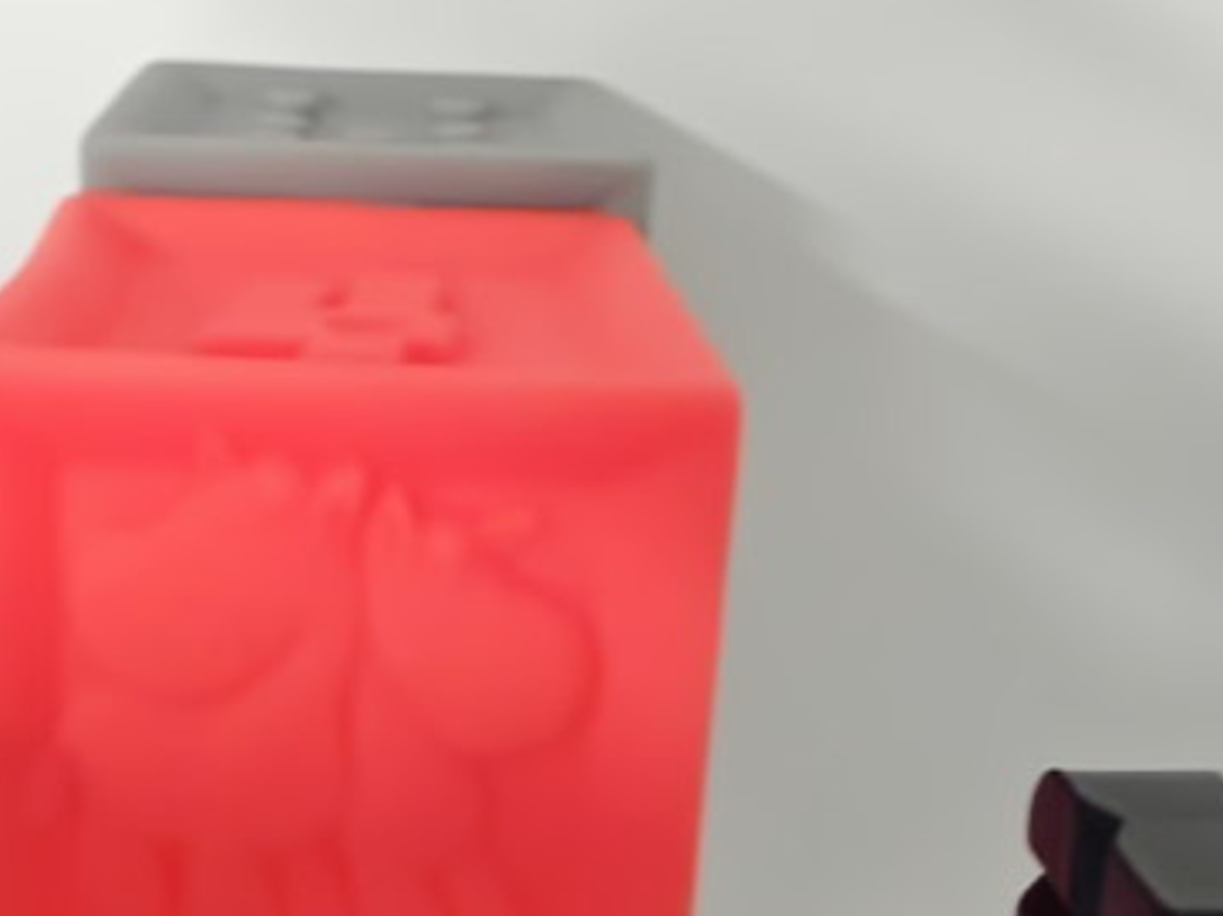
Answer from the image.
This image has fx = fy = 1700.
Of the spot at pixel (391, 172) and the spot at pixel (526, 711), the spot at pixel (526, 711) is higher.
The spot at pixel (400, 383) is 4 inches above the table.
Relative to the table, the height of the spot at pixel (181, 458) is 4 inches.
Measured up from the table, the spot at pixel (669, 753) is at 4 inches.
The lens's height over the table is 8 inches.
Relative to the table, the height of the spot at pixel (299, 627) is 4 inches.
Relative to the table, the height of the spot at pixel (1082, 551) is 0 inches.
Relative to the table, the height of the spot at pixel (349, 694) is 4 inches.
